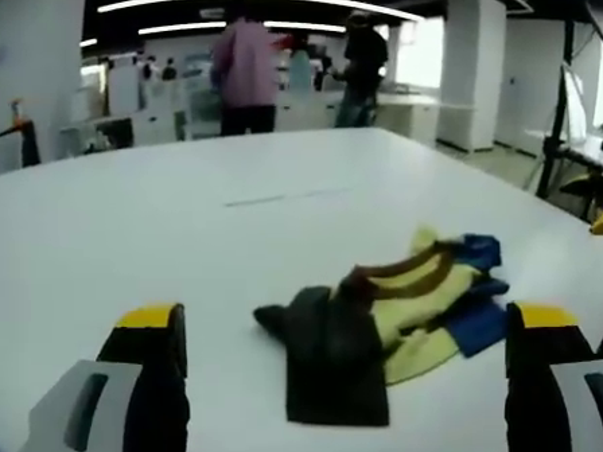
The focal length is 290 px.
Point (475, 246) has a depth from the camera of 13 inches.
Point (264, 101) sits 69 inches from the camera.
From the viewpoint of this photo, point (329, 312) is 11 inches away.
Between point (535, 149) and point (304, 113), the lens is nearest to point (304, 113).
Point (509, 189) and point (281, 343) differ in depth, and the closer of them is point (281, 343).
Between point (264, 101) and point (509, 189), the distance is 62 inches.
From point (535, 149) to point (475, 246) it is 192 inches.
